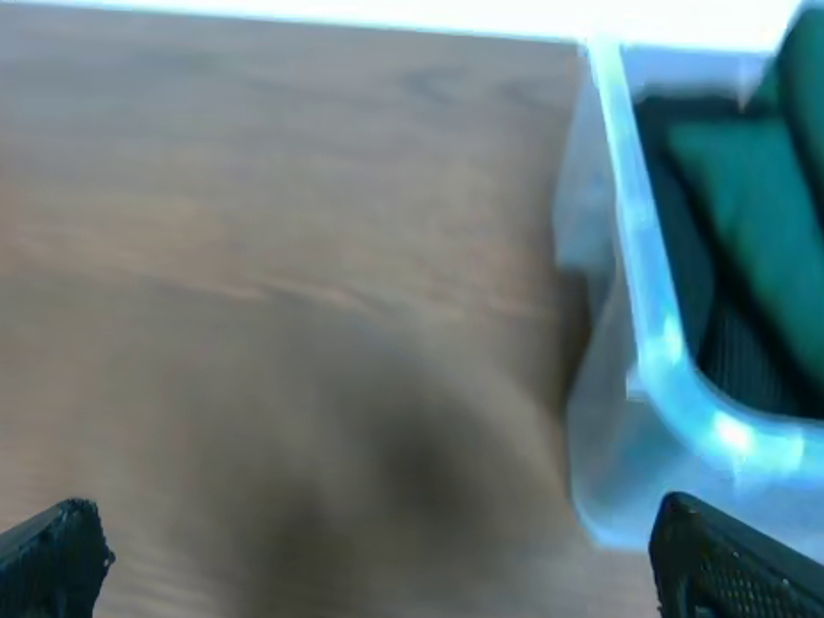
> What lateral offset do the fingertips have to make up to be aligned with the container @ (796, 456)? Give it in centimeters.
Estimate: 11.0 centimeters right.
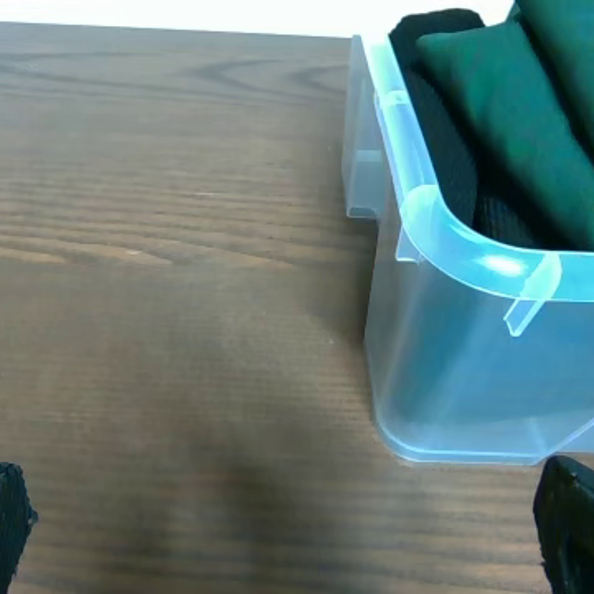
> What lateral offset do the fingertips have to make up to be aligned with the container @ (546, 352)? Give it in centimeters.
Estimate: 8.8 centimeters right.
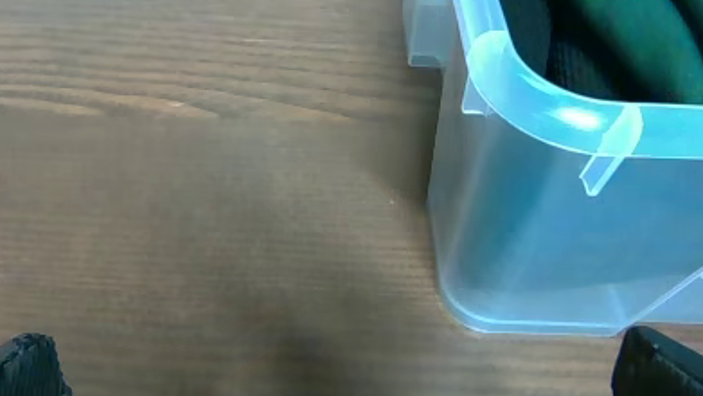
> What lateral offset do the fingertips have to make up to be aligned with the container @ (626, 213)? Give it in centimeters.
Estimate: 8.8 centimeters right.
